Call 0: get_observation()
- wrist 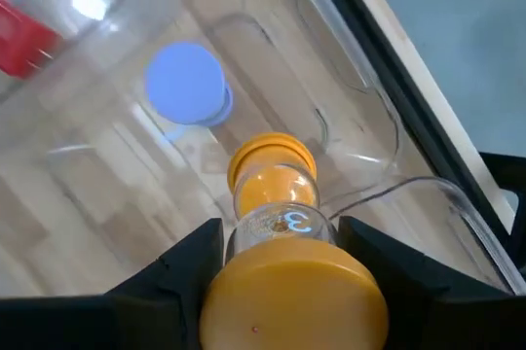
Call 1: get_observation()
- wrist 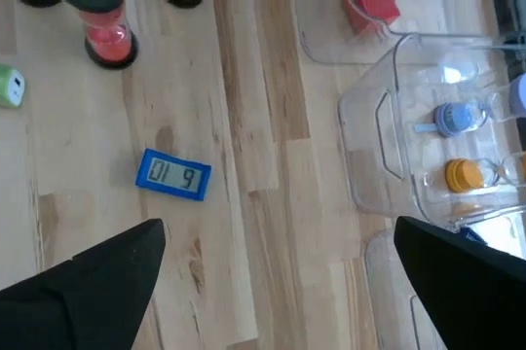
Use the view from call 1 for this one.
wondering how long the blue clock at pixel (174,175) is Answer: Looks like 2.5in.
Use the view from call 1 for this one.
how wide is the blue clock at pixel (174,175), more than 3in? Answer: No
